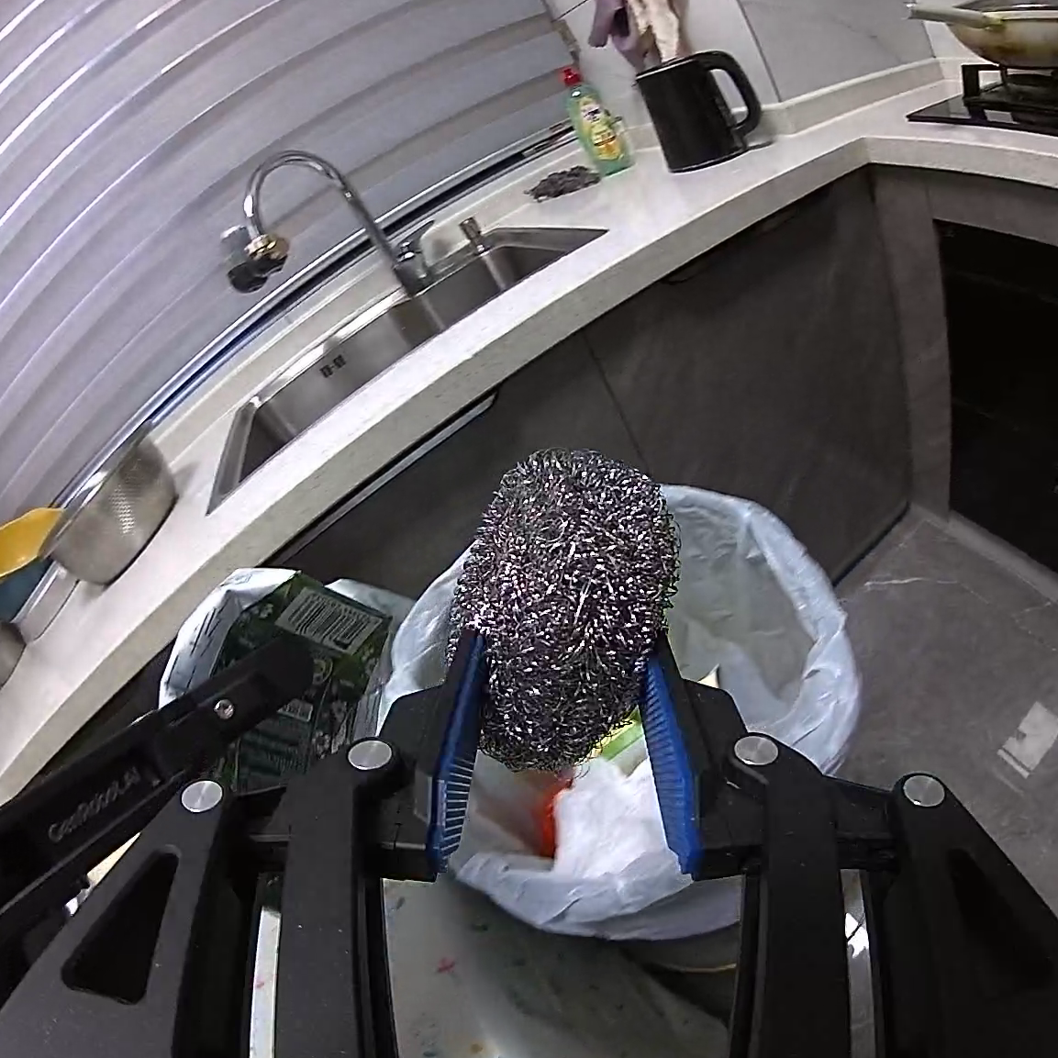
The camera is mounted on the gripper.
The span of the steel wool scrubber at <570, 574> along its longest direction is 74 mm.
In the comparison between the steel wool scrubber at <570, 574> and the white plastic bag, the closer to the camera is the steel wool scrubber.
